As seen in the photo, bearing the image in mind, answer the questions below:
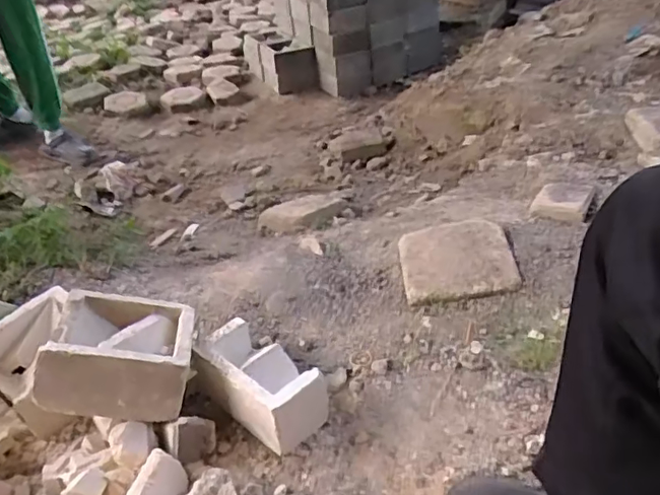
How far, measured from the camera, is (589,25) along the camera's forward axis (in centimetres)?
208.1

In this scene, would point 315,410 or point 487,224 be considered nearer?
point 315,410

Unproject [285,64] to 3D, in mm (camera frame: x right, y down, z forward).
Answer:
(-194, -805, 2533)

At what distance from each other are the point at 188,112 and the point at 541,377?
2108 mm

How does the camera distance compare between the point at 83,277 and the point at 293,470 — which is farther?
the point at 83,277

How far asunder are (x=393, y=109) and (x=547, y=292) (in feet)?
4.53

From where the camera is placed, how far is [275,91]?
259.6 centimetres

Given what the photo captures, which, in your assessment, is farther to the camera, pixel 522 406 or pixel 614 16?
pixel 614 16

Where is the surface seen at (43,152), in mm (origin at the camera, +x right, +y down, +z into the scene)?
(-1131, -374, 2274)

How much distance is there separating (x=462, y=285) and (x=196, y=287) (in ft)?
1.75

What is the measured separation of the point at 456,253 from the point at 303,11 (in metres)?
1.70

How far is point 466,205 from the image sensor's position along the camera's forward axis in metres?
1.35

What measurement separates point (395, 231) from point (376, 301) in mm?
251

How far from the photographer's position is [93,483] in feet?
2.46

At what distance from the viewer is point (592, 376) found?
444mm

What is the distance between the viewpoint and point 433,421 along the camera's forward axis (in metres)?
0.84

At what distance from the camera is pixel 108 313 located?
936 mm

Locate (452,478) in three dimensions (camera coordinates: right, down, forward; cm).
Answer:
(16.2, 30.5, 76.2)

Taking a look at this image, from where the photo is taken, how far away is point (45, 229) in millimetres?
1363

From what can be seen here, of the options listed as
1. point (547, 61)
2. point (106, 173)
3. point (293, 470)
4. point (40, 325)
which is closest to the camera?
point (293, 470)

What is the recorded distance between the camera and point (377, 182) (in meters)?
1.87

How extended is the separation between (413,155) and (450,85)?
253 millimetres

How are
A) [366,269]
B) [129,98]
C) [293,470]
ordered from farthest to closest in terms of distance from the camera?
[129,98]
[366,269]
[293,470]
